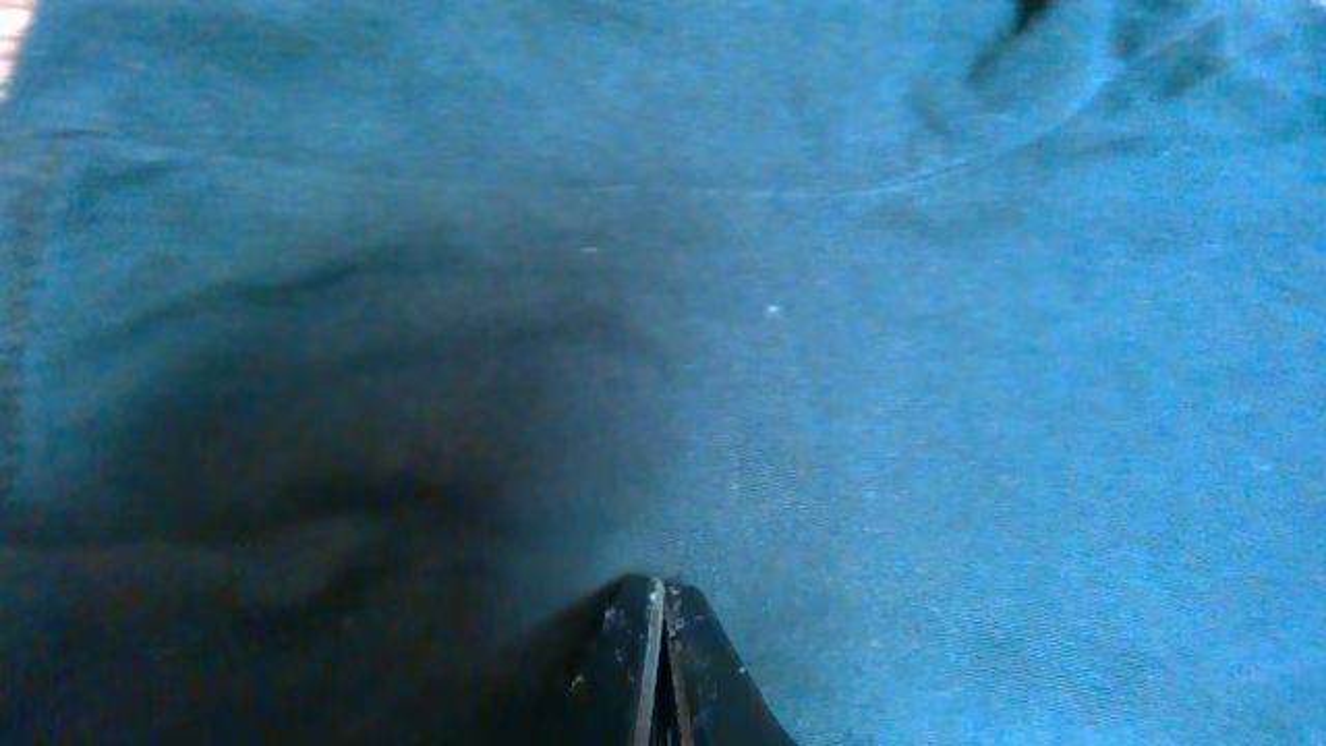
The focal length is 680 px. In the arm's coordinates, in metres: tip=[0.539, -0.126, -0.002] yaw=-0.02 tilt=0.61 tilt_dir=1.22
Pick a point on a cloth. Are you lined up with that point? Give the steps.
Cloth: at (790, 301)
Going straight down, the gripper lands at: (656, 610)
Offset right in the picture ≈ 0.021 m
Offset up in the picture ≈ 0.046 m
Picture right, in the arm's axes = (cos(yaw), sin(yaw)) = (cos(-0.02), sin(-0.02)) = (1.000, -0.020)
Picture up, in the arm's axes = (-sin(yaw), cos(yaw)) = (0.020, 1.000)
Move = offset right × picture right + offset up × picture up = 0.021 × (1.000, -0.020) + 0.046 × (0.020, 1.000) = (0.022, 0.046) m
Goal = tip + move = (0.539, -0.126) + (0.022, 0.046) = (0.561, -0.080) m
Length of the move = √(0.022² + 0.046²) = 0.051 m
Lined up (within 0.02 m)? 0.051 ≥ 0.02, so no
